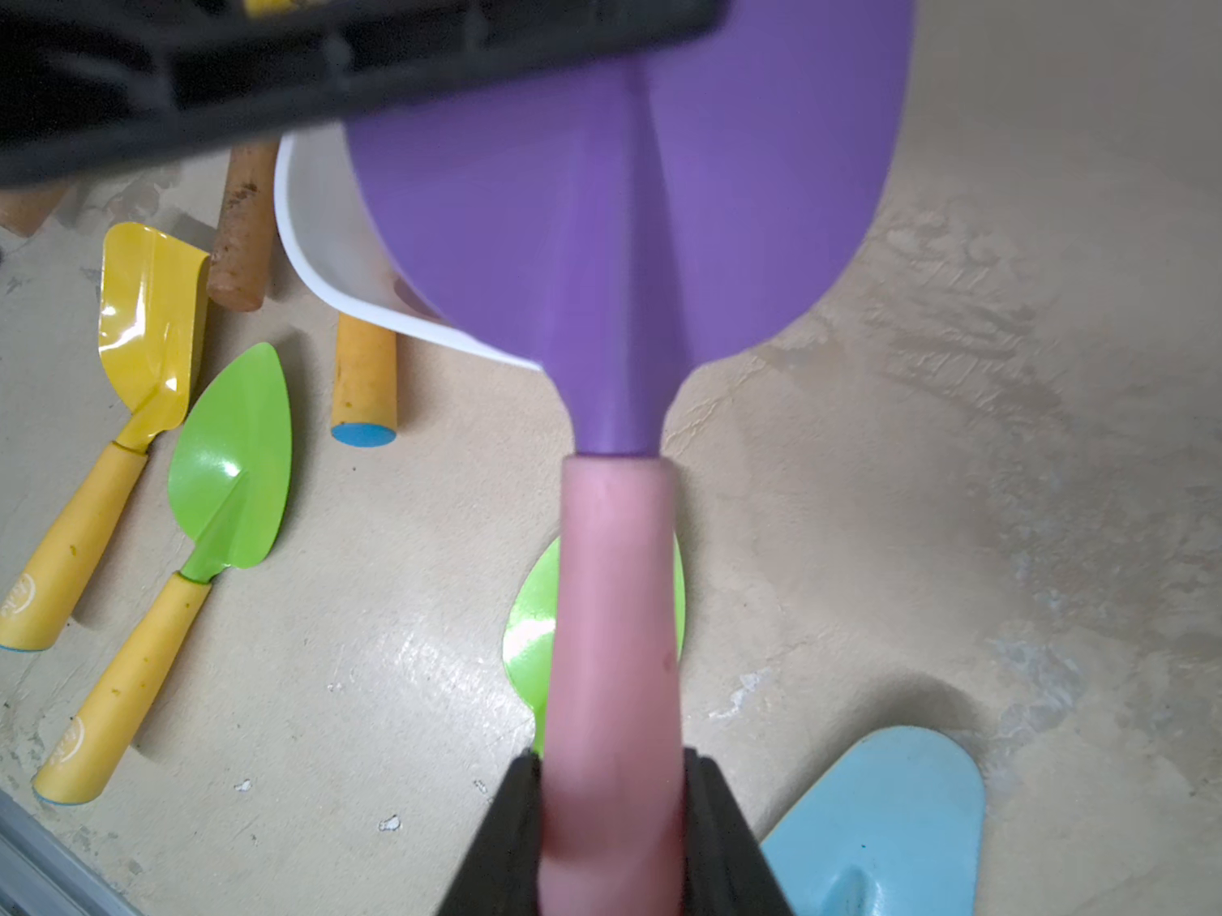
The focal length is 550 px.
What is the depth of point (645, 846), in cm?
7.5
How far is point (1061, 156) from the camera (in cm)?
20.7
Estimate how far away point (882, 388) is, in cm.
21.4
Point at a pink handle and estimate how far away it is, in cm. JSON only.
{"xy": [613, 822], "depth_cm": 7.5}
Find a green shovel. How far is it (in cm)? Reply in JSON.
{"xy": [229, 477], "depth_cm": 27.0}
